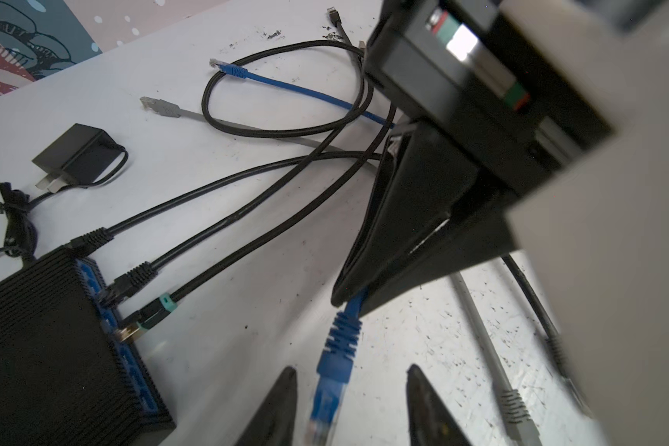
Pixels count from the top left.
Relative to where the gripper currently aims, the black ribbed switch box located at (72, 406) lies 14 cm to the left and 5 cm down.
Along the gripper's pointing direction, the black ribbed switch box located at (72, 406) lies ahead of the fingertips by 2 cm.
